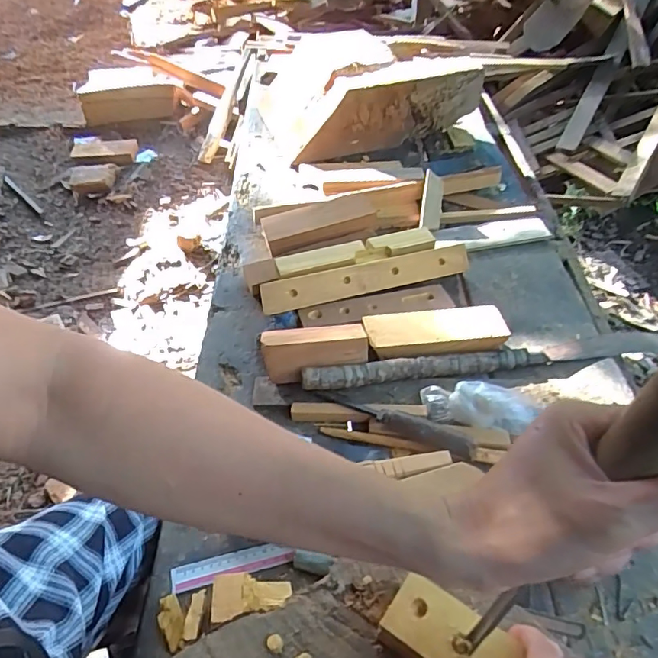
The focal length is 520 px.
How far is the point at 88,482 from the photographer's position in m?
0.253

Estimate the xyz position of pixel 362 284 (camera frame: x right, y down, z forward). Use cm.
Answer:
(5.5, -7.3, 84.6)

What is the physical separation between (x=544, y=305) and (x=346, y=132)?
589mm

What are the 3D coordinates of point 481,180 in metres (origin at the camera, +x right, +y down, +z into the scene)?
(0.318, -0.310, 1.077)

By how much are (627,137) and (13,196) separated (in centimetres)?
242.0

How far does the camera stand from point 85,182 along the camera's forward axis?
7.265 feet

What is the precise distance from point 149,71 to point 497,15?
5.338 ft

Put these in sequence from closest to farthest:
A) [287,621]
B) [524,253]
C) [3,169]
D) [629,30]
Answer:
[287,621]
[524,253]
[629,30]
[3,169]

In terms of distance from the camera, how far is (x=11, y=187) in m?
2.133

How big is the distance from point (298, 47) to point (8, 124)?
1.713 meters

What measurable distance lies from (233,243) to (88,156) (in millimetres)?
1624

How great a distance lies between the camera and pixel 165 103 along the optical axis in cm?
237.9

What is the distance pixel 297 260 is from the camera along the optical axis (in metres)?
0.882

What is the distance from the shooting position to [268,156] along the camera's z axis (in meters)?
1.231

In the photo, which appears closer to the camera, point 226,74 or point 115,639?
point 115,639

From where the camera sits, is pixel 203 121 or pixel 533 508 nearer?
pixel 533 508

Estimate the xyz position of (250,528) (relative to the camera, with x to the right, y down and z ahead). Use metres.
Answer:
(-0.038, 0.098, 0.253)

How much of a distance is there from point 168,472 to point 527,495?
163 mm

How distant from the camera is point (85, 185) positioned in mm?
2213

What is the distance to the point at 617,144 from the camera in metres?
1.909

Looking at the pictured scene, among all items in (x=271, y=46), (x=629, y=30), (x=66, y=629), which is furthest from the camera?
(x=629, y=30)

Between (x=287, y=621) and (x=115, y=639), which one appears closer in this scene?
(x=287, y=621)

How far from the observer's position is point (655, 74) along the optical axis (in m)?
2.112
